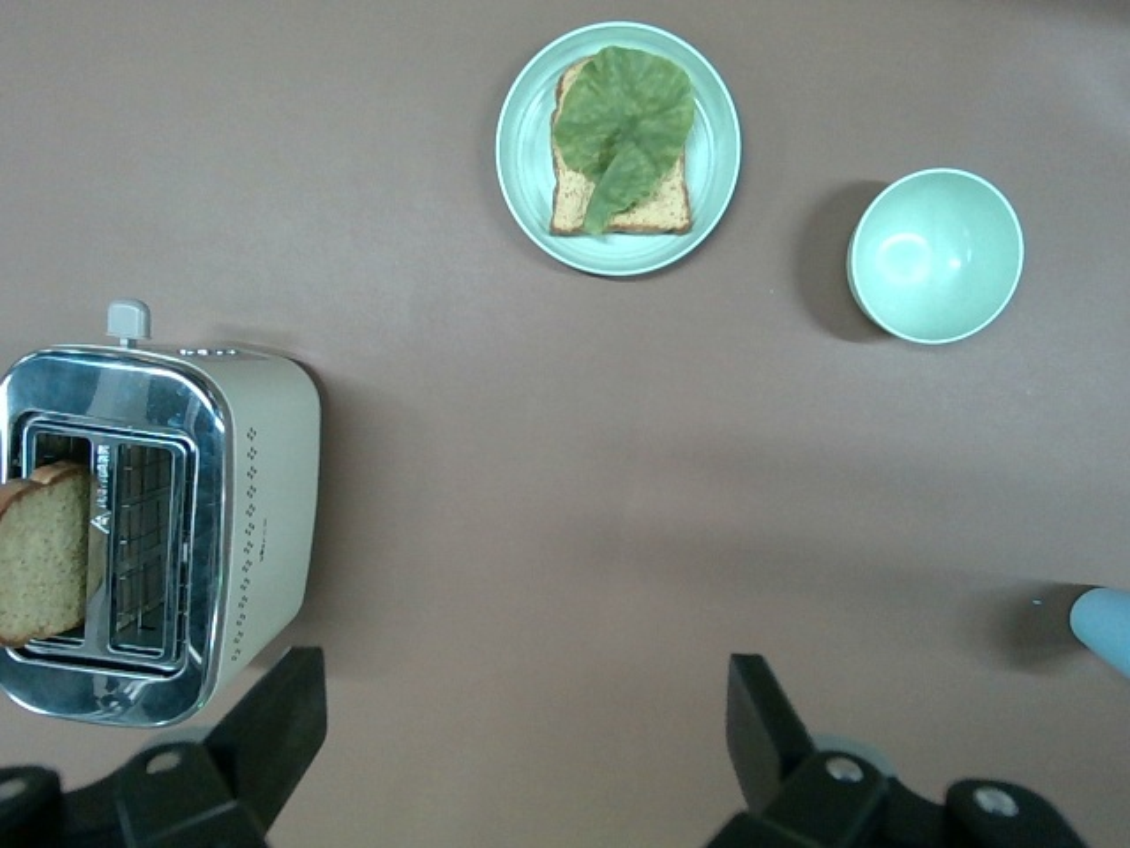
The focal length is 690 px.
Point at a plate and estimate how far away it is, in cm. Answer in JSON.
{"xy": [523, 158], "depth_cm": 56.8}
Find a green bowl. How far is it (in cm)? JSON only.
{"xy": [936, 255], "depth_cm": 57.4}
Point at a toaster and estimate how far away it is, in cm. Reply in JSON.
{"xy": [195, 437], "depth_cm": 42.9}
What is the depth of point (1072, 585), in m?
0.622
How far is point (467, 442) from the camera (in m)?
0.609
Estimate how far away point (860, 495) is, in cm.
61.3
